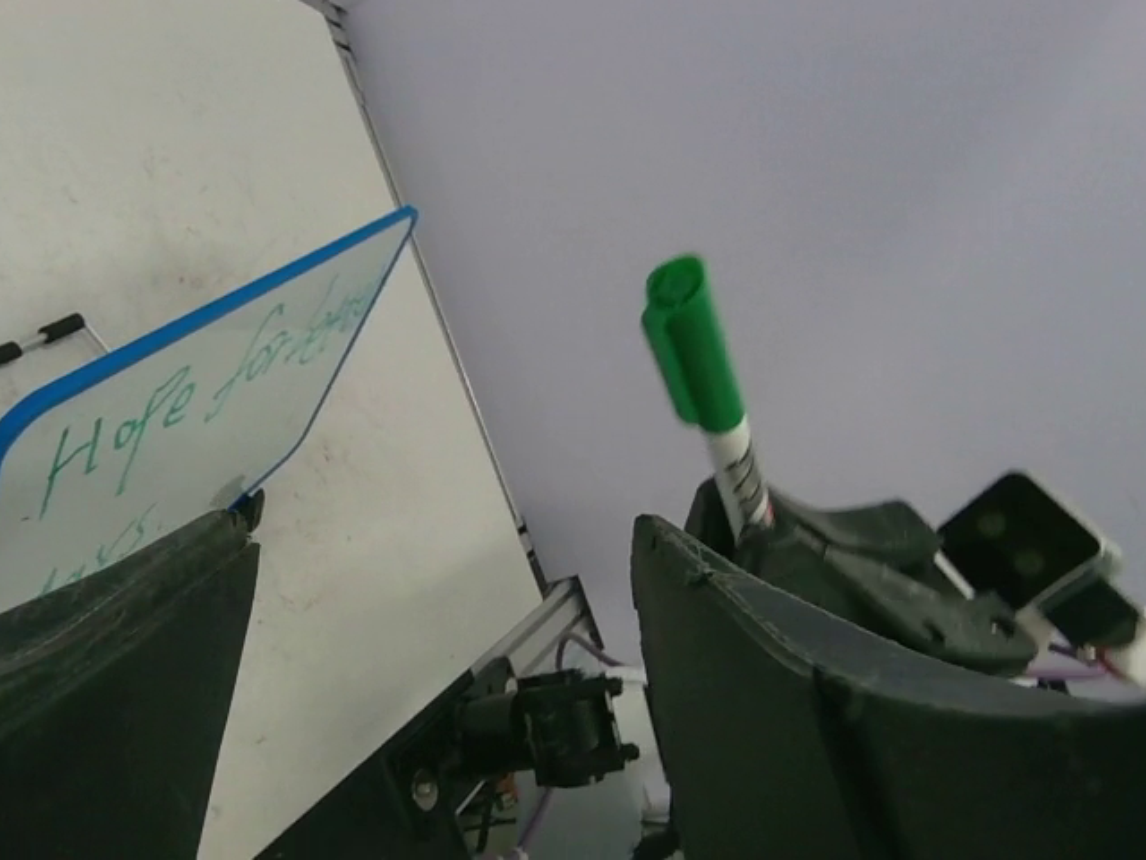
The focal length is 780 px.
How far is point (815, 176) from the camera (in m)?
0.72
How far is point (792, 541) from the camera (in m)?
0.19
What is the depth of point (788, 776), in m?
0.07
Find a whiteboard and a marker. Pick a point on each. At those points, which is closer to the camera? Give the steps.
Whiteboard: at (136, 447), depth: about 29.5 cm
Marker: at (681, 323), depth: about 13.9 cm
Depths: 13.9 < 29.5
Closer to the camera: marker
